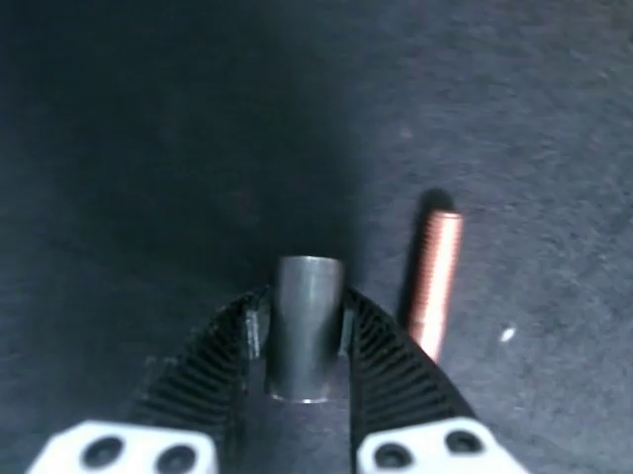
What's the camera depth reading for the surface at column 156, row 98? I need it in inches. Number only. 5.4
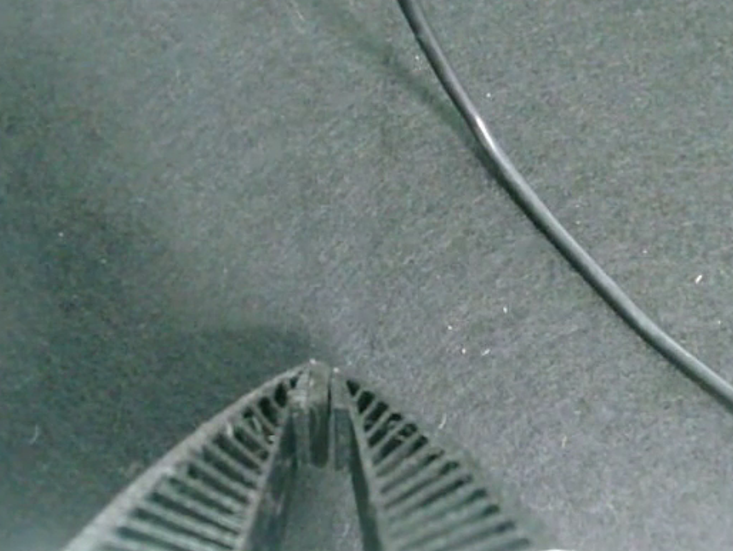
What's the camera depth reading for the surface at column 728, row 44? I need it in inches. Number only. 6.3
